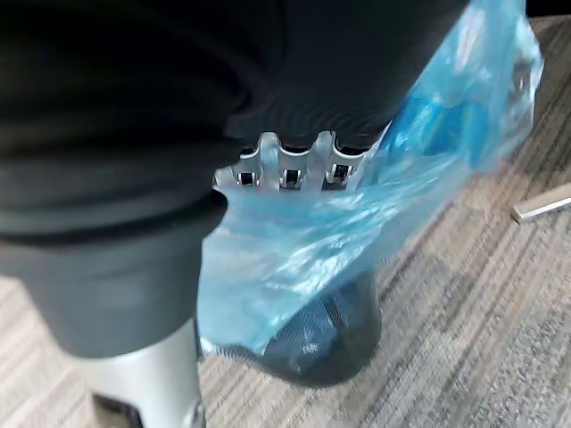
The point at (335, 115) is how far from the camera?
3.1in
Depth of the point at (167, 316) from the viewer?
2.5in
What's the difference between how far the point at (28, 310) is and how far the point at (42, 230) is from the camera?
22.6in
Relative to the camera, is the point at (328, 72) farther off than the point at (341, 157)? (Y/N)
N
